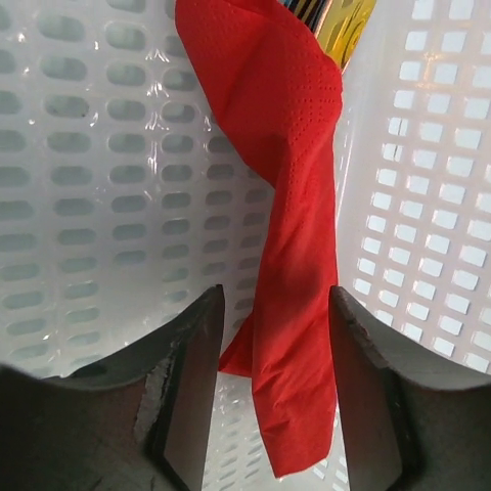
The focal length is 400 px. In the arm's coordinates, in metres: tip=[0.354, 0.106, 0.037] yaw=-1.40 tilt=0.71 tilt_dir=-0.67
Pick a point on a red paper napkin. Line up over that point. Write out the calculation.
Red paper napkin: at (272, 87)
Spot straight below the gripper: (274, 295)
Gap right in the image ≈ -0.006 m
Gap up in the image ≈ 0.073 m
Image right, in the arm's axes = (cos(yaw), sin(yaw)) = (cos(-1.40), sin(-1.40)) = (0.170, -0.985)
Image up, in the arm's axes = (-sin(yaw), cos(yaw)) = (0.985, 0.170)
Move = gap right × image right + gap up × image up = -0.006 × (0.170, -0.985) + 0.073 × (0.985, 0.170) = (0.071, 0.018) m
Target = tip + move = (0.354, 0.106) + (0.071, 0.018) = (0.425, 0.124) m
Length of the move = √(0.071² + 0.018²) = 0.073 m
Lined up before the move (within 0.02 m)? 0.073 ≥ 0.02, so no
